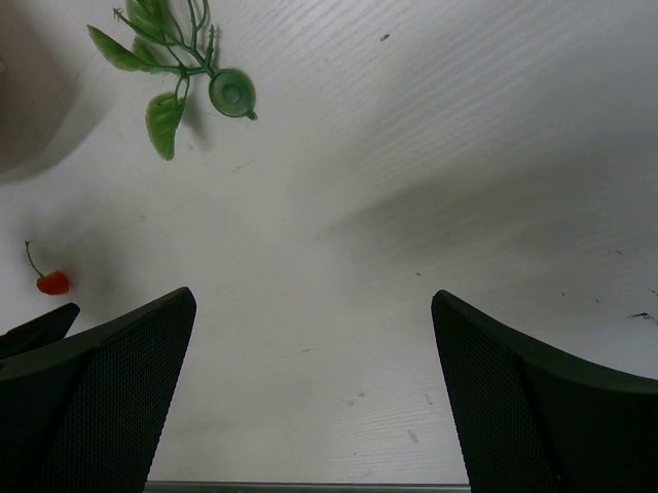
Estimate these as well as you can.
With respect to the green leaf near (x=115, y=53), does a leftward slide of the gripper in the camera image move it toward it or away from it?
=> toward it
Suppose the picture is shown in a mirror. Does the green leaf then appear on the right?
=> yes
